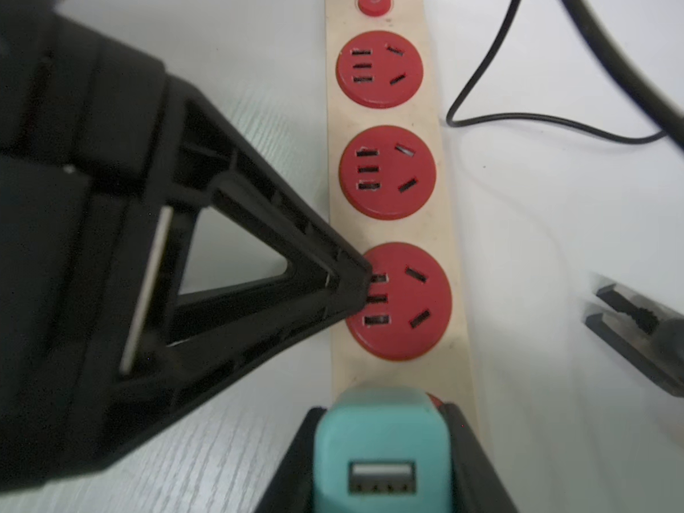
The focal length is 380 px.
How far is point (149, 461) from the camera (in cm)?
12.9
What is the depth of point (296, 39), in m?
0.191
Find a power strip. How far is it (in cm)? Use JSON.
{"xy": [386, 170], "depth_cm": 13.8}
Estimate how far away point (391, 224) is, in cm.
13.3
